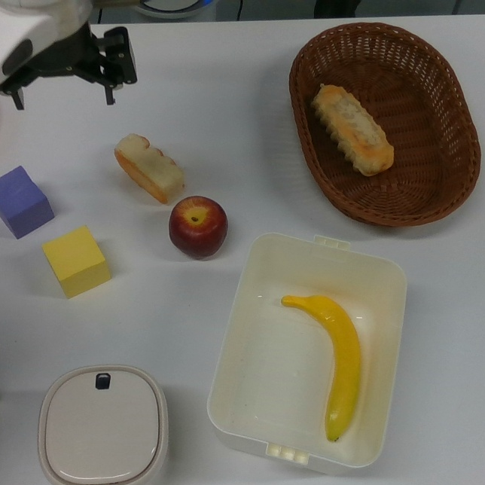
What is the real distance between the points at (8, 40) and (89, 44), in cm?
11.0
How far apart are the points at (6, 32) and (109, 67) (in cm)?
18.0
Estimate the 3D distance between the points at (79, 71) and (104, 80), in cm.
3.8
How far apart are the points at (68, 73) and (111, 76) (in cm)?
5.2
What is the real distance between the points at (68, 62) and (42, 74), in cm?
5.0
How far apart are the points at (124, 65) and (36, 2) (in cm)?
15.8
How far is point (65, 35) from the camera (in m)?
0.54
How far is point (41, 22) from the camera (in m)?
0.50
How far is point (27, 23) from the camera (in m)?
0.50
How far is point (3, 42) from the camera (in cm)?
50.1
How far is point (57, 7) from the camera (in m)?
0.50
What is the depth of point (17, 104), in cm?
69.0
